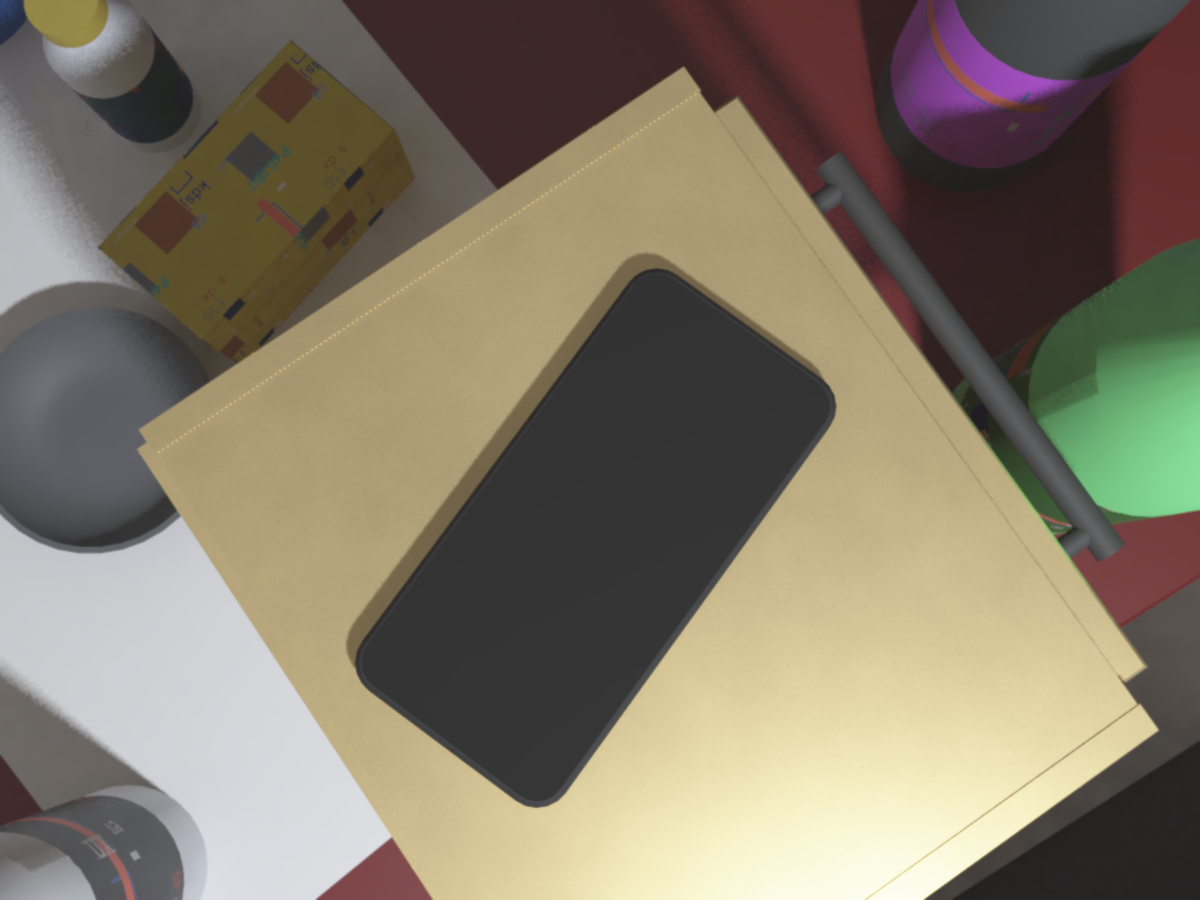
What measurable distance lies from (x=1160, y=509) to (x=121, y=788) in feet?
1.535

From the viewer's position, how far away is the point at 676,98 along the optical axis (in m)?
0.440

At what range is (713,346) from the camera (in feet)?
1.393

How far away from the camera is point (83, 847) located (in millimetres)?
570

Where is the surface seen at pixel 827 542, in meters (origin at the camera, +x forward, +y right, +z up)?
(0.427, 0.065, -0.026)

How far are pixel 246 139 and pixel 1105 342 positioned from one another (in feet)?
1.238

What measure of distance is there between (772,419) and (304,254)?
0.325 m

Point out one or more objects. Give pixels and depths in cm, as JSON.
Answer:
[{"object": "box", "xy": [262, 205], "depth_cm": 65.6}, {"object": "bottle", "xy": [119, 69], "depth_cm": 63.9}]

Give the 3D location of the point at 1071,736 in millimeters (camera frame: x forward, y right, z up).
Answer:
(421, 133, -81)

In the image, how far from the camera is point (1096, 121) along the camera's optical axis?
29.07 inches

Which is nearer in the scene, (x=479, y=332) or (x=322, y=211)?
(x=479, y=332)

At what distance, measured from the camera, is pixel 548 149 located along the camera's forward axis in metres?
0.736

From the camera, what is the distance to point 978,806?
419mm

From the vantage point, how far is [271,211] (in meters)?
0.655

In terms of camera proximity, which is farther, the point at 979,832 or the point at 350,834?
the point at 350,834

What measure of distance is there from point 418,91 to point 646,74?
0.113 m

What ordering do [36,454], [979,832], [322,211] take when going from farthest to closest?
[36,454], [322,211], [979,832]

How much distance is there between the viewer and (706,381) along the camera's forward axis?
16.68 inches
